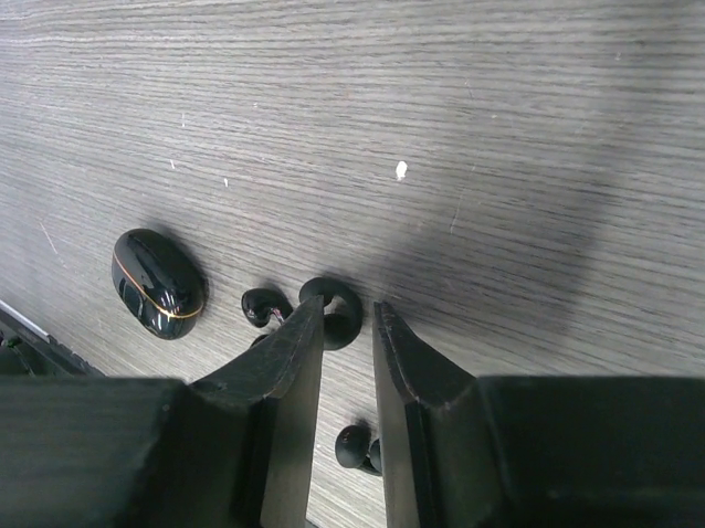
<question>Say which is nearer to the lens: the point at x=651, y=87 or the closed black oval case at x=159, y=284.</question>
<answer>The point at x=651, y=87.</answer>
<question>Say which is nearer to the lens: the point at x=14, y=299 or the point at x=56, y=200.</question>
<answer>The point at x=56, y=200.</answer>
<question>Say which is nearer to the lens: the point at x=529, y=292 or the point at x=365, y=455.</question>
<answer>The point at x=529, y=292.</answer>
<question>Say which is nearer to the lens: the point at x=417, y=436 or the point at x=370, y=183.</question>
<answer>The point at x=417, y=436.</answer>
<question>Next, the distance between the point at x=370, y=183 and the point at x=56, y=200. Answer in centimeters.</question>
<answer>23.2 cm.</answer>
<question>How far is the closed black oval case at x=159, y=284 from the point at x=529, y=292 (centimeters)?</question>
<answer>15.4 cm.</answer>
<question>From the point at x=417, y=436, how far is the point at x=651, y=87 (centimeters)?</question>
<answer>9.0 cm.</answer>
